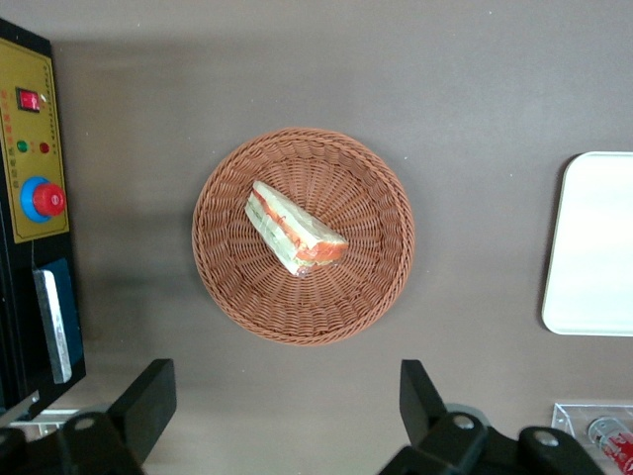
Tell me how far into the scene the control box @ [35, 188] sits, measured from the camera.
Around 47.3 cm.
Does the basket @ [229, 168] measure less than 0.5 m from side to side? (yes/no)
Yes.
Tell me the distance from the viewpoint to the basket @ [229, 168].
Around 48.9 cm.
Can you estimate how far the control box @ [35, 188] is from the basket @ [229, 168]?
Around 24.1 cm.
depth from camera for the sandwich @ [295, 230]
Around 44.6 cm.
